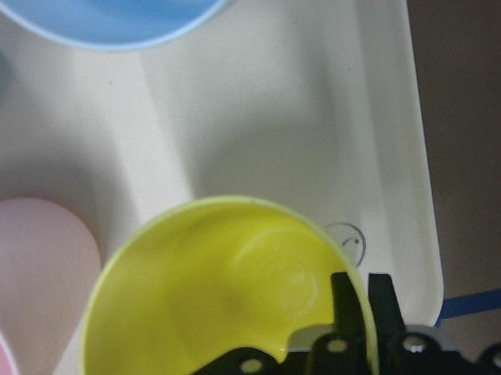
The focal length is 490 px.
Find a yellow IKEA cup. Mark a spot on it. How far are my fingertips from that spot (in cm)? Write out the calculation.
Where the fingertips would meet: pixel (361, 304), depth ≈ 16.0 cm
Yellow IKEA cup: pixel (227, 273), depth ≈ 19.8 cm
Ahead = object depth - fingertip depth = 19.8 - 16.0 = 3.8 cm
Right of the fingertips ≈ -5.1 cm
Down from the fingertips ≈ 0.1 cm
Straight-line distance = √(ahead² + right² + down²) = √(3.8² + (-5.1)² + 0.1²) = 6.4 cm
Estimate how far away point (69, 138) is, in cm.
20.0
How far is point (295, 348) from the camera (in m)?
0.123
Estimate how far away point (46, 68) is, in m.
0.195
